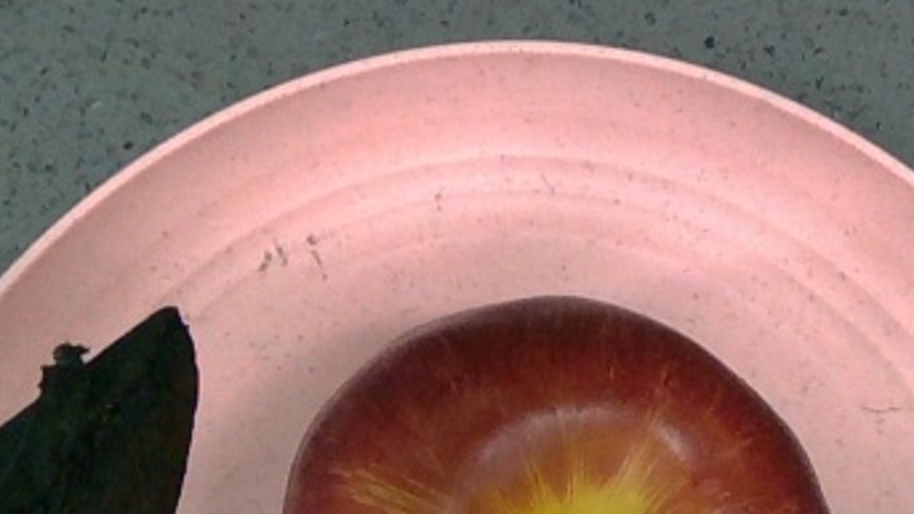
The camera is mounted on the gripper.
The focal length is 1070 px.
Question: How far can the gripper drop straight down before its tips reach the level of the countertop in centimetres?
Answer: The tool tip's height over the countertop is 10.9 centimetres.

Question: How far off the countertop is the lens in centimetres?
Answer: The lens's height over the countertop is 20.7 centimetres.

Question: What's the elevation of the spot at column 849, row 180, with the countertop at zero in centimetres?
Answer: The spot at column 849, row 180 is 2.7 centimetres above the countertop.

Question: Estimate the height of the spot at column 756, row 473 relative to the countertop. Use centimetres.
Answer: The spot at column 756, row 473 is 7.5 centimetres above the countertop.

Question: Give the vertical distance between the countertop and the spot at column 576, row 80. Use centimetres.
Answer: Relative to the countertop, the height of the spot at column 576, row 80 is 2.8 centimetres.

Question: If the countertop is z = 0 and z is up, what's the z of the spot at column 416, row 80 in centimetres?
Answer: Measured up from the countertop, the spot at column 416, row 80 is at 2.9 centimetres.

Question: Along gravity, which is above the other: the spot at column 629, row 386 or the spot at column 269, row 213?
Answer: The one that's higher is the spot at column 629, row 386.

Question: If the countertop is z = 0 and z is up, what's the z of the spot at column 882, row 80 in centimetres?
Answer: Relative to the countertop, the height of the spot at column 882, row 80 is 0.0 centimetres.

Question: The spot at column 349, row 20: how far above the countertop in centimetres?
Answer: Measured up from the countertop, the spot at column 349, row 20 is at 0.0 centimetres.

